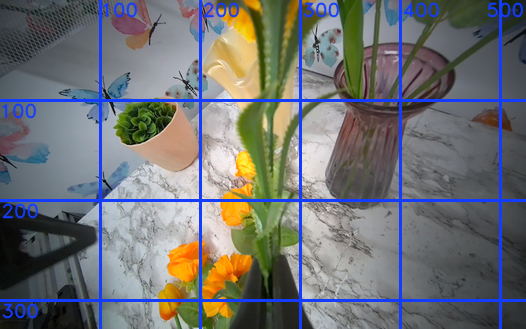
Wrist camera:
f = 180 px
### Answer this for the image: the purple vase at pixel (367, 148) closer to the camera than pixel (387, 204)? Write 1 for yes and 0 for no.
1

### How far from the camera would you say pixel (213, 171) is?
435mm

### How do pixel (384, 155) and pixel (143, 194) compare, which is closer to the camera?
pixel (384, 155)

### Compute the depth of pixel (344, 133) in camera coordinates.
238mm

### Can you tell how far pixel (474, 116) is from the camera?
368mm

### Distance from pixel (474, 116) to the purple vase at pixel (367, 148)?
343mm

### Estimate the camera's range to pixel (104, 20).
398mm

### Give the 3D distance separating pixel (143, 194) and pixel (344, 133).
466mm

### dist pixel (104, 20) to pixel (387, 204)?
664mm

